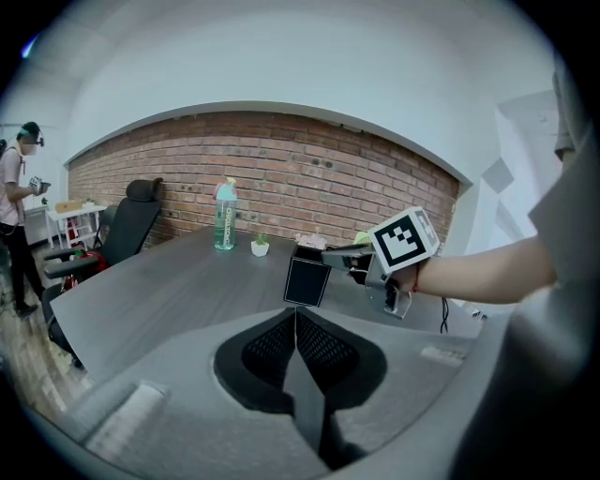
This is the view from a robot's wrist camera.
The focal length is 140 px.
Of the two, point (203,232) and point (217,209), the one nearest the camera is point (217,209).
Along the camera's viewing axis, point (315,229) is 0.82 m out.
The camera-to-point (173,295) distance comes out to 0.25 m.
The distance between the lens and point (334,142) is 0.68 m.
